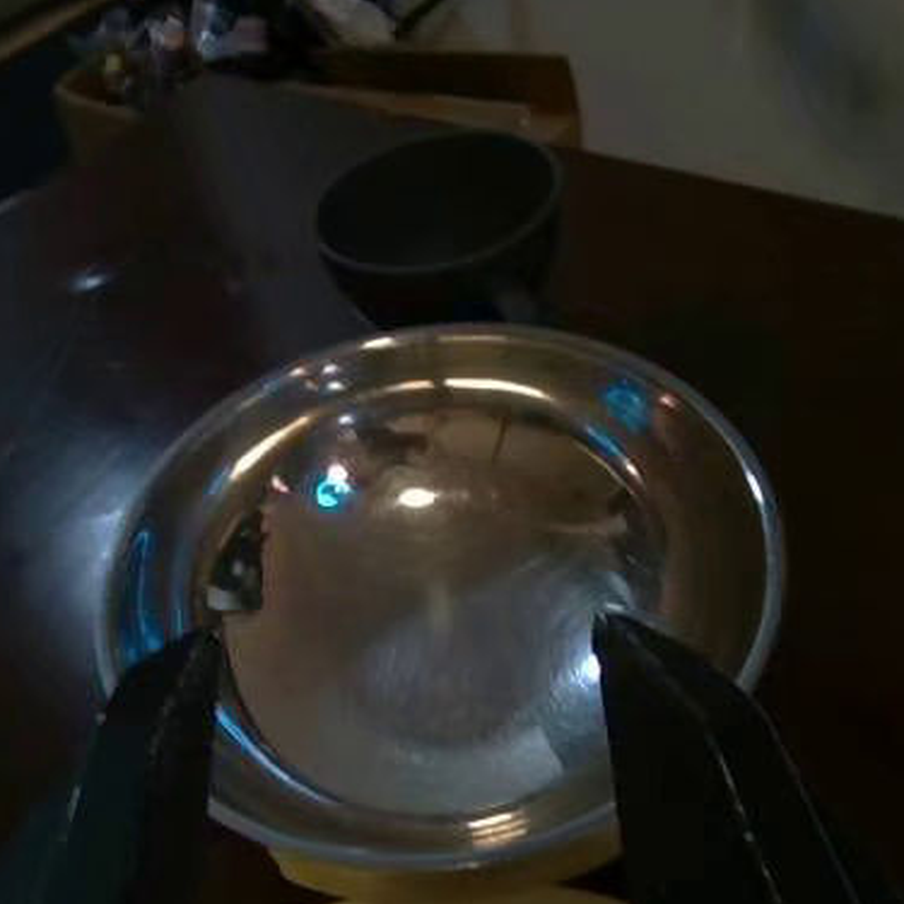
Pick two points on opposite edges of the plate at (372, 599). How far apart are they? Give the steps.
Physical span ≈ 15.7 cm
Endpoints: (109, 599), (779, 599)
Span in the image = 779 - 109 = 670 px
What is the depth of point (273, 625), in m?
0.254
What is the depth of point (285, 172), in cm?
52.7
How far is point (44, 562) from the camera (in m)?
0.366
